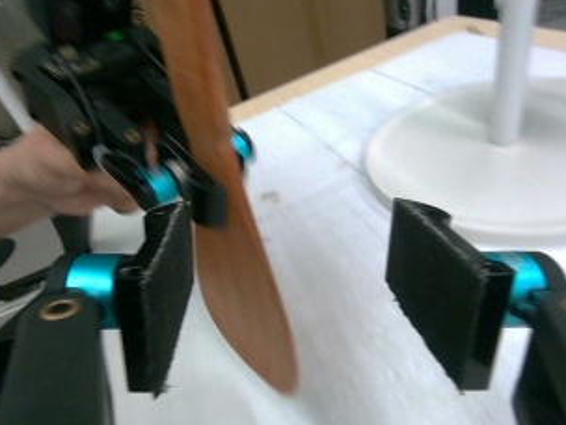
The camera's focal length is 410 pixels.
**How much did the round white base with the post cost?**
The photo can't tell us its price.

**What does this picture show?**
A gripper's two black jaws are open over a white tabletop, with a long brown wooden-looking utensil held by another black gripper on the left, a person's hand near it, and a round white base with a post on the right.

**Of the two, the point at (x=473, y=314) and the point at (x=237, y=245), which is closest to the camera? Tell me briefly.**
The point at (x=473, y=314) sits closer.

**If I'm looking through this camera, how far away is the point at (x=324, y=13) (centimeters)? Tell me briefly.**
188.2 cm or so.

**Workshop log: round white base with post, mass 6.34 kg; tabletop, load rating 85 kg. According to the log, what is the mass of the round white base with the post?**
6.34 kg

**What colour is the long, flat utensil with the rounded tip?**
Brown

